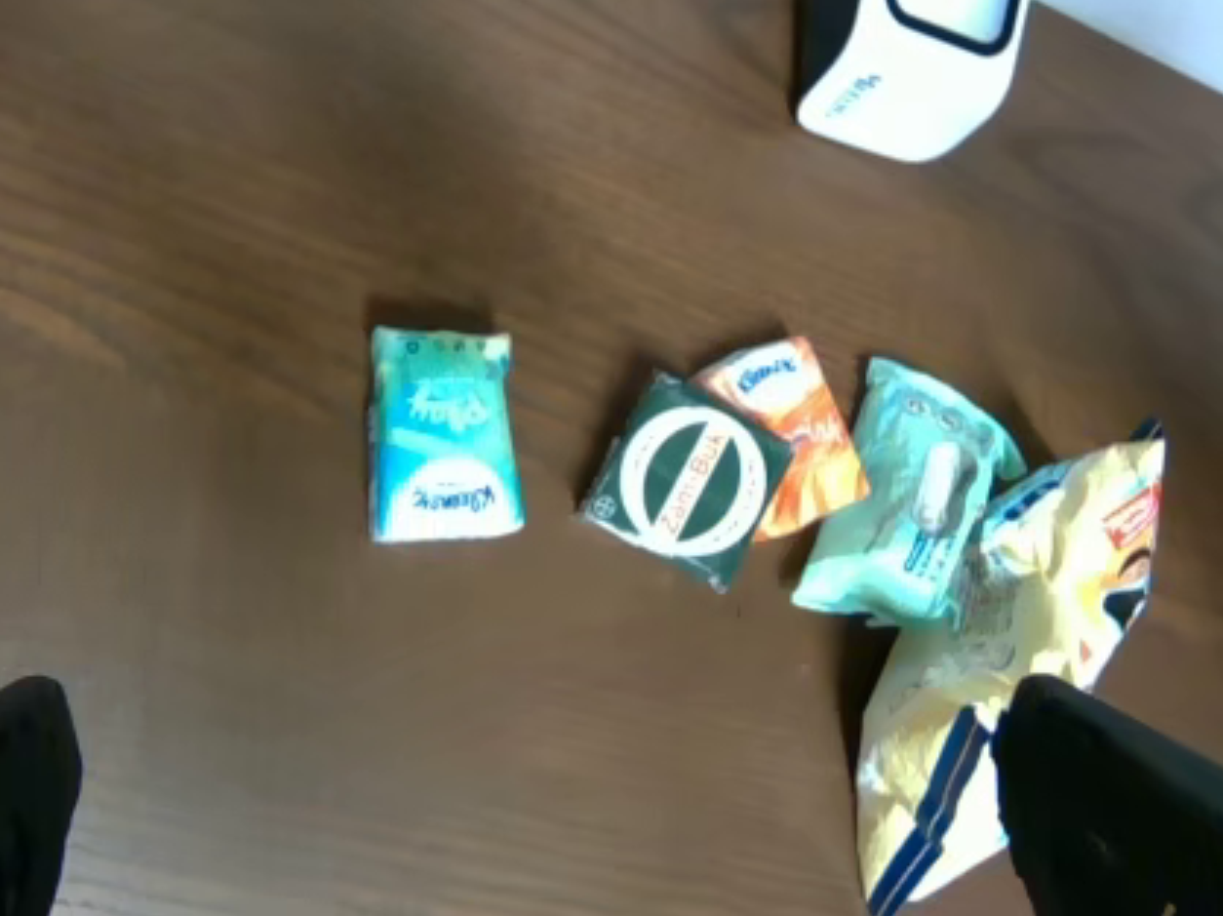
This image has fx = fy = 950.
the green ointment box at pixel (x=680, y=496), width
Answer: Maybe 61 mm.
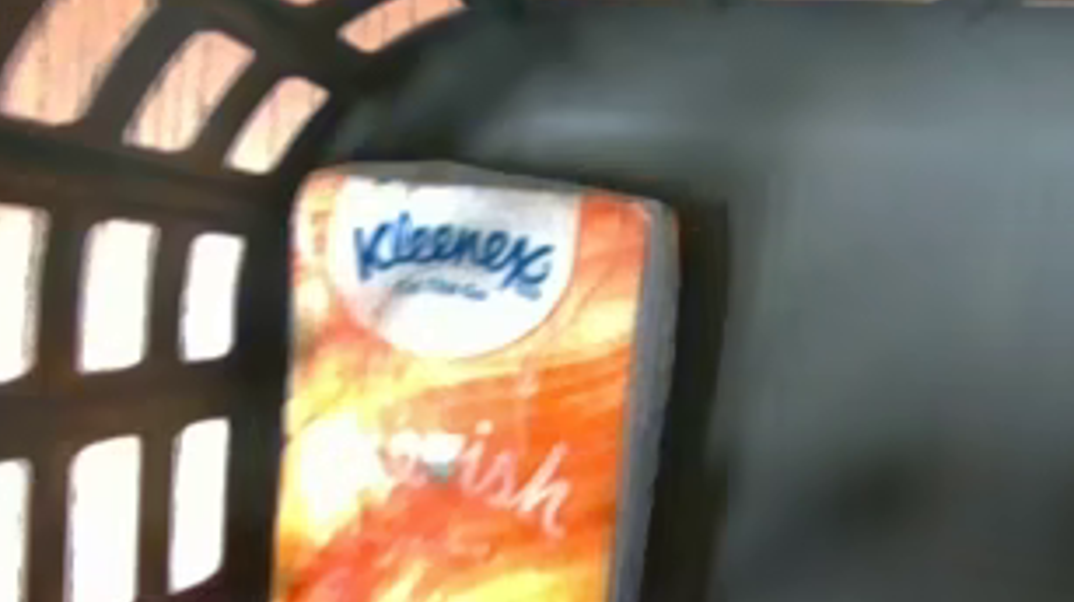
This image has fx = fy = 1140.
the white round label at pixel (x=446, y=253), width
Answer: Maybe 24 mm.
